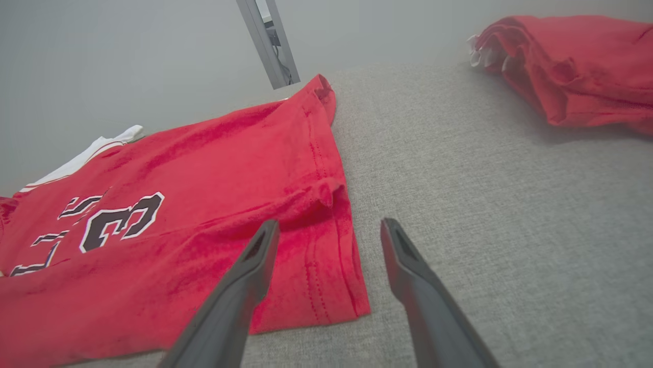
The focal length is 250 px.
<question>What distance is pixel (94, 29) from the camera at?
[a] 51.7cm
[b] 34.2cm</question>
<answer>[a] 51.7cm</answer>
<question>Need depth of pixel (544, 79) from the camera.
[a] 29.4cm
[b] 15.3cm</question>
<answer>[b] 15.3cm</answer>
<question>Give the 3D distance separating pixel (149, 204) and pixel (94, 29).
[a] 32.9cm
[b] 61.5cm
[c] 17.7cm</question>
<answer>[b] 61.5cm</answer>
<question>Work out how far pixel (149, 204) is from the camera's viewpoint.
[a] 9.9cm
[b] 19.7cm</question>
<answer>[b] 19.7cm</answer>
<question>How far back from the lens is pixel (436, 113)?
[a] 42.9cm
[b] 21.1cm</question>
<answer>[b] 21.1cm</answer>
<question>what depth is pixel (604, 161) at
[a] 26.3cm
[b] 14.0cm
[c] 7.5cm
[d] 49.4cm</question>
<answer>[b] 14.0cm</answer>
<question>Compare the depth of pixel (368, 225) and pixel (441, 323). Which is farther?
[a] pixel (368, 225)
[b] pixel (441, 323)</question>
<answer>[a] pixel (368, 225)</answer>
